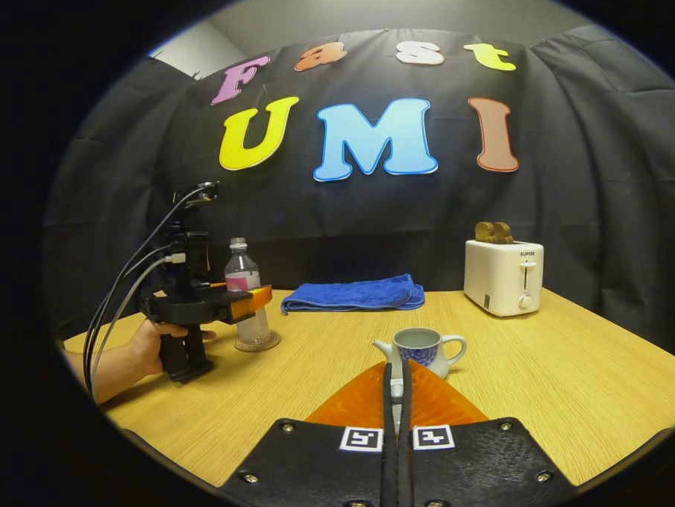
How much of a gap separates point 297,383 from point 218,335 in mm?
257

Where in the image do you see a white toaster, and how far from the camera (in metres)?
(505,275), 0.363 metres

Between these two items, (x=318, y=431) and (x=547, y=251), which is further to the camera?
(x=547, y=251)

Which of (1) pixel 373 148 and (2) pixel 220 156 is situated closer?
(1) pixel 373 148

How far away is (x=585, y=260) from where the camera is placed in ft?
1.322

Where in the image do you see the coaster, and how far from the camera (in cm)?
(258, 343), 38.4 cm

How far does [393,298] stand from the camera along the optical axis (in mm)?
526

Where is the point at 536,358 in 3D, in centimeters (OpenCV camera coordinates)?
(26.9, 17.1, 21.5)

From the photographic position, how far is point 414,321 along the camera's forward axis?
0.441 meters

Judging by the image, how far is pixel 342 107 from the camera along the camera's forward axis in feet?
2.085

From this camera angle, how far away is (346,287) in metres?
0.636

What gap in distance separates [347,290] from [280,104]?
74.8cm

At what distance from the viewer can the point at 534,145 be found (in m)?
0.498

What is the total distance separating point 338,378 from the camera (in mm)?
275

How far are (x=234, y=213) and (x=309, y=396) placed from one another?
69.0 cm

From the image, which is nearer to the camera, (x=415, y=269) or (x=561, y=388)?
(x=561, y=388)

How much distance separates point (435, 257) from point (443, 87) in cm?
65.0

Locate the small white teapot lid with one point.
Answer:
[397,388]

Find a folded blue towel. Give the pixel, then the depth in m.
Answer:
(356,292), 0.583 m

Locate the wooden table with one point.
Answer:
(588,388)

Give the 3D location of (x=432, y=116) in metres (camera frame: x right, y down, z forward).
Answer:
(0.259, -0.482, 0.571)

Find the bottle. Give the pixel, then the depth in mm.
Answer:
(241, 281), 364 mm

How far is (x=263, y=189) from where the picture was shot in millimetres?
716
